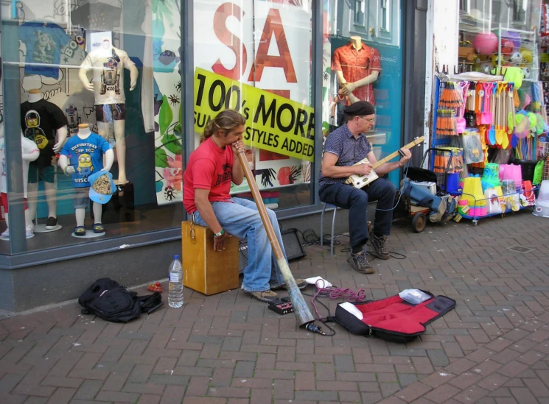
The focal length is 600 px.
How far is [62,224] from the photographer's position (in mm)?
4828

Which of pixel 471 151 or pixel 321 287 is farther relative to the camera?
pixel 471 151

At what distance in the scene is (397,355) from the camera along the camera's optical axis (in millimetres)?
3744

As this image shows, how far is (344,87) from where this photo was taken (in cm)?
692

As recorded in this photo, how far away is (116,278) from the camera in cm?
483

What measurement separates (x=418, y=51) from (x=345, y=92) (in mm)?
1295

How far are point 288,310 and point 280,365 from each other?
84 cm

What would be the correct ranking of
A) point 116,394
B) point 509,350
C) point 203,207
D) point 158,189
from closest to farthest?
point 116,394 → point 509,350 → point 203,207 → point 158,189

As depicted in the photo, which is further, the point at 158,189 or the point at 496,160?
the point at 496,160

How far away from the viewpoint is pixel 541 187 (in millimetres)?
8070

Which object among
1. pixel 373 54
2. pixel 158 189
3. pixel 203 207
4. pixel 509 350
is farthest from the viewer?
pixel 373 54

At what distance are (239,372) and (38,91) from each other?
271 centimetres

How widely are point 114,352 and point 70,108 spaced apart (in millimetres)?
2167

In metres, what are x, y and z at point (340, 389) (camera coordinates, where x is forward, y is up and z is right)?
(3.32, -1.05, 0.37)

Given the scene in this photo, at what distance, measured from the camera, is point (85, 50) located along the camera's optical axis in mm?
4906

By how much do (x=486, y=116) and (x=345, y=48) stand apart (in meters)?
2.25

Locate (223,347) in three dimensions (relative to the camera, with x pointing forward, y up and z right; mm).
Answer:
(3836, -940, -327)

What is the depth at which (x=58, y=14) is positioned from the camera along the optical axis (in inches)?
185

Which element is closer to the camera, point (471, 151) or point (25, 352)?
point (25, 352)

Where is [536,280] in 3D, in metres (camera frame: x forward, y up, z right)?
(5.23, -0.69, 2.30)

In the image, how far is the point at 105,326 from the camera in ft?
13.6

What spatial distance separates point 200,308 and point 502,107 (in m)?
5.47

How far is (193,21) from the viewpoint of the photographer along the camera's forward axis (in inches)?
210
